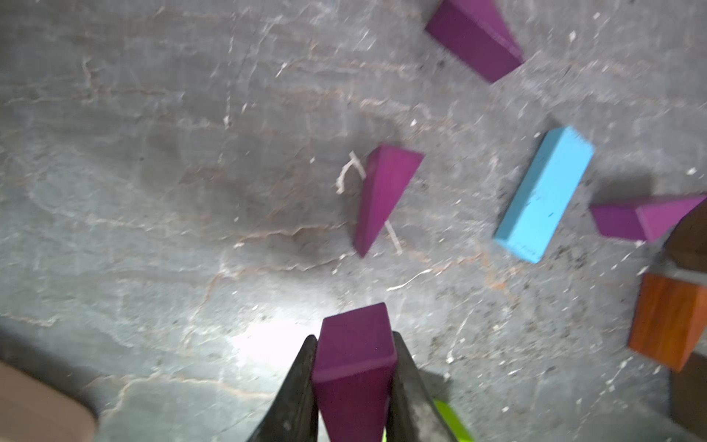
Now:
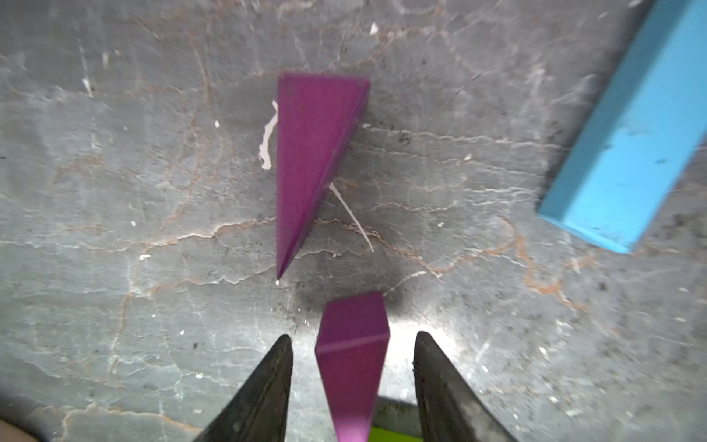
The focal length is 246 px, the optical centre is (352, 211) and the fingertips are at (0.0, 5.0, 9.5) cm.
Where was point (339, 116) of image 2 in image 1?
[407, 173]
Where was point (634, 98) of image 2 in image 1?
[538, 181]
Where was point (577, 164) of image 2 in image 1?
[513, 211]
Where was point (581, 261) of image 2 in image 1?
[516, 269]
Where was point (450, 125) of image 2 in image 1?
[449, 182]
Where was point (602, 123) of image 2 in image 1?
[525, 191]
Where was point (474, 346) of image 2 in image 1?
[457, 323]
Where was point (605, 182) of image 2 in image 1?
[527, 223]
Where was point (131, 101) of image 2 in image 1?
[256, 136]
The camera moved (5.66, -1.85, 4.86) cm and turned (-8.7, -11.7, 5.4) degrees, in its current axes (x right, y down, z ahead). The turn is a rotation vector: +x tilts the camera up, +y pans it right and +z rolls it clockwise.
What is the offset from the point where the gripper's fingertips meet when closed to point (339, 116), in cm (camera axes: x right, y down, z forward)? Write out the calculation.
Match in image 1: (407, 173)
Lens distortion: small
Without the rotation = (407, 173) rotated by (8.7, 11.7, -5.4) degrees = (460, 121)
Shift in x = 460 - 339 = 121 px
Pixels from centre = 460 - 352 = 108 px
Depth = (focal length × move right - pixels from centre × move ahead) / shift = (246 × 5.66 - 108 × 4.86) / 121 = (1392.36 - 524.88) / 121 = 867.48 / 121 = 7.2 cm
Right of the camera ≈ -0.4 cm
Down from the camera ≈ -2.6 cm
Offset = (right, down, depth) - fingertips = (-0.4, -2.6, 7.2) - (0.0, 5.0, 9.5) = (-0.4, -7.6, -2.3) cm
Is that point where the fingertips would close? no
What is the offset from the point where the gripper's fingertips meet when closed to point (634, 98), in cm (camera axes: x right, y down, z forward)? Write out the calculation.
Match in image 1: (538, 181)
Lens distortion: small
Without the rotation = (538, 181) rotated by (8.7, 11.7, -5.4) degrees = (637, 106)
Shift in y = 106 - 98 = 8 px, too small to triangulate
Depth ≈ 8.1 cm
Right of the camera ≈ 9.3 cm
Down from the camera ≈ -3.5 cm
Offset = (right, down, depth) - fingertips = (9.3, -3.5, 8.1) - (0.0, 5.0, 9.5) = (9.3, -8.5, -1.4) cm
Is that point where the fingertips would close? no
